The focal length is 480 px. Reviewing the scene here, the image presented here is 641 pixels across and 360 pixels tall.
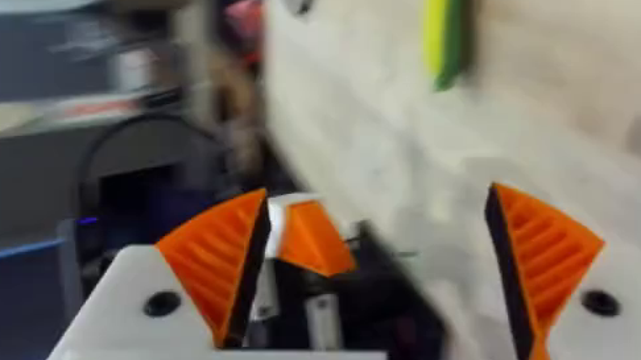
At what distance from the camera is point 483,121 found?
37.7 cm

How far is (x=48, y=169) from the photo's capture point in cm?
336.0

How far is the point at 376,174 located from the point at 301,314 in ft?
0.76

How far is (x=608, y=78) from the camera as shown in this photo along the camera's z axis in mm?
266

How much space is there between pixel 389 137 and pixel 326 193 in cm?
22.6

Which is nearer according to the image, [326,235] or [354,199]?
[326,235]

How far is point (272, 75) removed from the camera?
0.90 meters

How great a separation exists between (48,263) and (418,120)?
3.19m

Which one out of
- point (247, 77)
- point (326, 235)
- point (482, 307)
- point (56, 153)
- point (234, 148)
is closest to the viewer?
point (326, 235)

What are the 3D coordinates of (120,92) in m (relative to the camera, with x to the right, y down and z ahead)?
(-1.480, -0.652, 3.749)

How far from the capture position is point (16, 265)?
3.08 m

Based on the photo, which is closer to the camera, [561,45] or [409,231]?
[561,45]

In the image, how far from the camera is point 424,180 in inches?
18.66

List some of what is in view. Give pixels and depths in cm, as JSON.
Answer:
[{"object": "yellow-and-green vegetable", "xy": [443, 19], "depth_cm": 35.7}]

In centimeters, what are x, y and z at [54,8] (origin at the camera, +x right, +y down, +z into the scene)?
(-187.7, -122.2, 360.7)

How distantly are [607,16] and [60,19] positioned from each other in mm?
4028

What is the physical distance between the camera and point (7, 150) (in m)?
3.29

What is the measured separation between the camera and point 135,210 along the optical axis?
1.94 m
